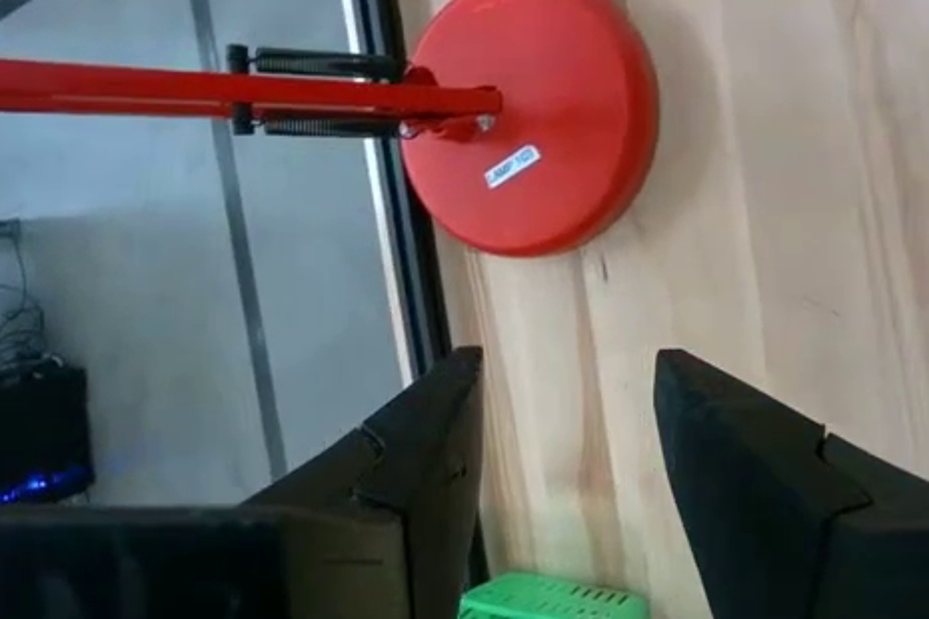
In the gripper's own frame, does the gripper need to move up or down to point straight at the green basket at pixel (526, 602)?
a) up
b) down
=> b
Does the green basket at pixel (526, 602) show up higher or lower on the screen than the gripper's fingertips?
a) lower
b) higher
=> a
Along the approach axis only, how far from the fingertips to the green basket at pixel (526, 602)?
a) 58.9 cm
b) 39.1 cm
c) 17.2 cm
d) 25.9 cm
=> c
